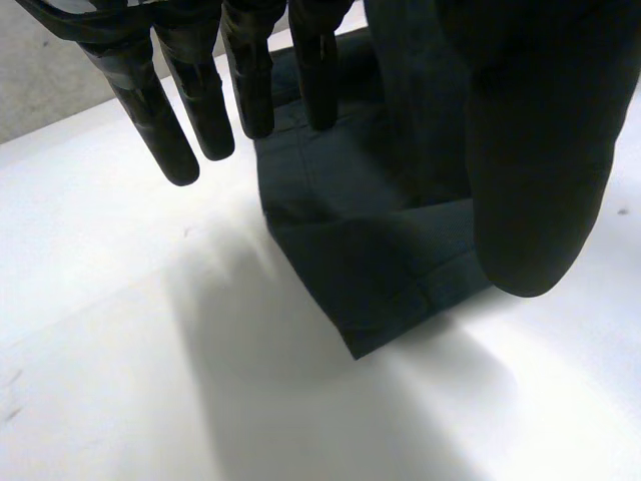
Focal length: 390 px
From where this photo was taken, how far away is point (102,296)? 8.5 inches or so.
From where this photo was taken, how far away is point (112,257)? 9.5 inches or so.
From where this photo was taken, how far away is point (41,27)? 22.0 inches or so.
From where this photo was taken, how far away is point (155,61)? 25.3 inches or so.
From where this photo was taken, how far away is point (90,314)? 8.2 inches or so.
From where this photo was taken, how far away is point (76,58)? 23.3 inches or so.
